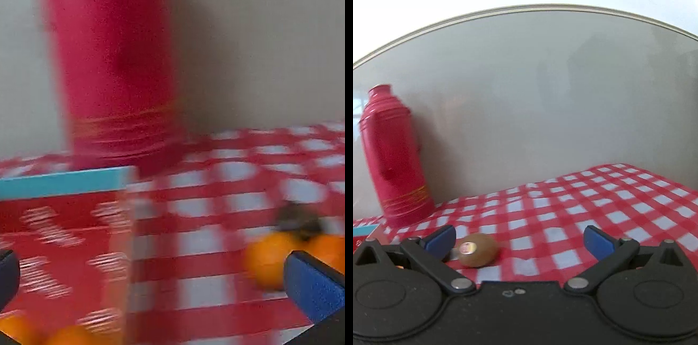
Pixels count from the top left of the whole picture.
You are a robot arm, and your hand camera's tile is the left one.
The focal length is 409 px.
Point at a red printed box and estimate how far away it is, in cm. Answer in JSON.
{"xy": [64, 246], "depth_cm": 34.1}
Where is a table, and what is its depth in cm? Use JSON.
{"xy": [225, 310], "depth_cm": 25.0}
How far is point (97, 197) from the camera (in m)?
0.354
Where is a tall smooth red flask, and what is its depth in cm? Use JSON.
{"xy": [108, 20], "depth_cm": 38.7}
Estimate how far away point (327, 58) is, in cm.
54.2
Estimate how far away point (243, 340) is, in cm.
22.3
